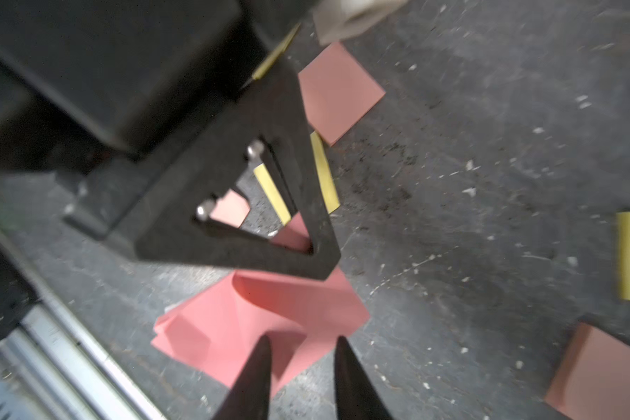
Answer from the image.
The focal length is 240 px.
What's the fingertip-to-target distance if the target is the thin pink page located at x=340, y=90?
Distance is 22.9 cm.
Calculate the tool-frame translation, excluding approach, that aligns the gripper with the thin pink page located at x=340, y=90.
Go 3.4 cm right and 8.3 cm up.
